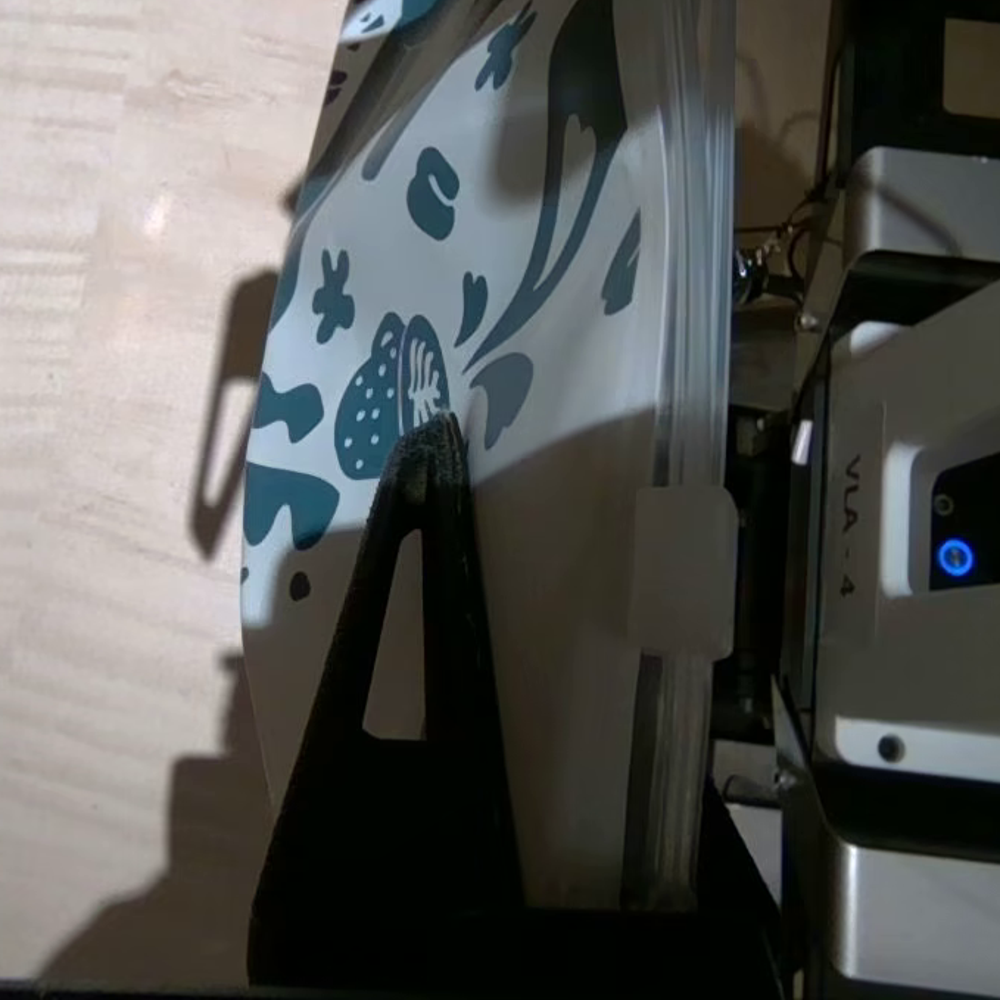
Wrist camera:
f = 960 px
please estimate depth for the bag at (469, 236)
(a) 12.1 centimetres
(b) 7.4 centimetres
(a) 12.1 centimetres
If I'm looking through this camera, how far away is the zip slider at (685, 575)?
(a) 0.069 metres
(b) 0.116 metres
(a) 0.069 metres
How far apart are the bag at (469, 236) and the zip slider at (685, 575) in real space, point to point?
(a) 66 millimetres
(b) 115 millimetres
(a) 66 millimetres
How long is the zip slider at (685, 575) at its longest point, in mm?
13 millimetres
